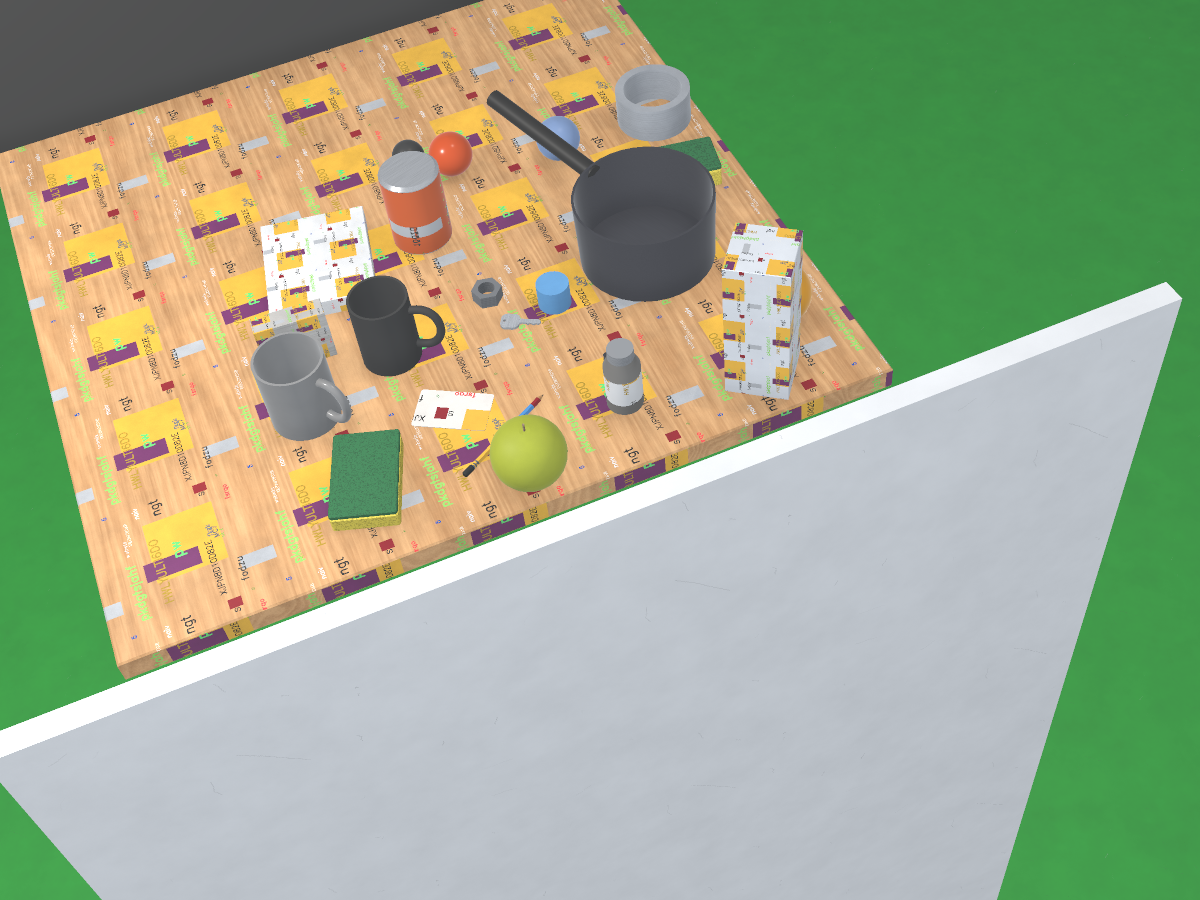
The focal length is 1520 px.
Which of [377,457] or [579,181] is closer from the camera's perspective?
[377,457]

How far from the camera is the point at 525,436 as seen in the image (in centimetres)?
158.9

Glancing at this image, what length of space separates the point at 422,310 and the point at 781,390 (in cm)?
41.2

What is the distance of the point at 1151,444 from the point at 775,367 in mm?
1260

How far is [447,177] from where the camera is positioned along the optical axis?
197.1 centimetres

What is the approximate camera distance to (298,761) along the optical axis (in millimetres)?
1129

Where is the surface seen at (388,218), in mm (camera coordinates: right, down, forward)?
(-259, -284, 1863)

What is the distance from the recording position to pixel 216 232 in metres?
1.94

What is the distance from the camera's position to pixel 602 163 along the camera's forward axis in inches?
71.97

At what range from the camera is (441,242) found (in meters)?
1.88

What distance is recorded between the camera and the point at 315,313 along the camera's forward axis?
173.4 cm

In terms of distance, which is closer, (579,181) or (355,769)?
(355,769)

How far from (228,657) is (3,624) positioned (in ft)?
5.83

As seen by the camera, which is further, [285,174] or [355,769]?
[285,174]

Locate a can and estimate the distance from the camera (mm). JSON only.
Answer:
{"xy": [415, 202], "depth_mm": 1813}

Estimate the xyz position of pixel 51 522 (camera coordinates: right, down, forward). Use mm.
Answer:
(-990, 131, 2742)

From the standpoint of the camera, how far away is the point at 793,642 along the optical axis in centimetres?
129.9

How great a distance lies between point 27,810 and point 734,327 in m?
0.87
